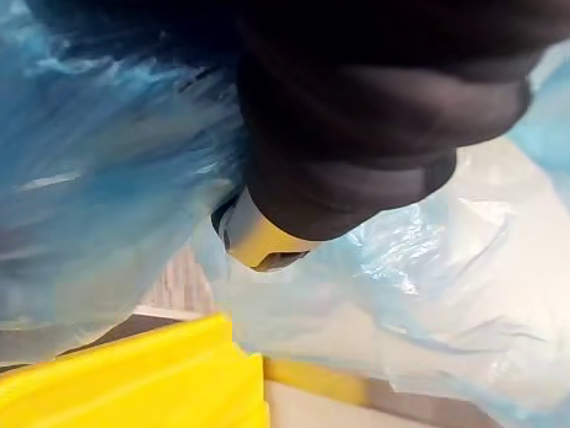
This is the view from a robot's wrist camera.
Okay, the spot at 98,405 versus the spot at 401,170: which one's closer to the camera?

the spot at 401,170

camera to the spot at 14,5 distance pls
Report lengths in centimetres. Round it.

about 7 centimetres

At what distance from the camera does the spot at 81,99 appear (centimetres)? Round it.

about 8 centimetres

